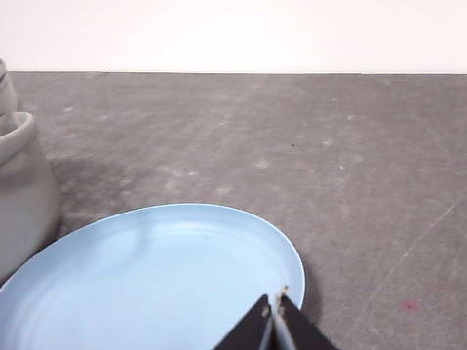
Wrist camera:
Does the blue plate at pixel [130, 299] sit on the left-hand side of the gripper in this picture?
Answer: Yes
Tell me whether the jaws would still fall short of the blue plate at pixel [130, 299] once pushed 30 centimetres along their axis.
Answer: No
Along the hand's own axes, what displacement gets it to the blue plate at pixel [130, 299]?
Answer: 10.0 centimetres left / 9.1 centimetres down / 15.2 centimetres forward
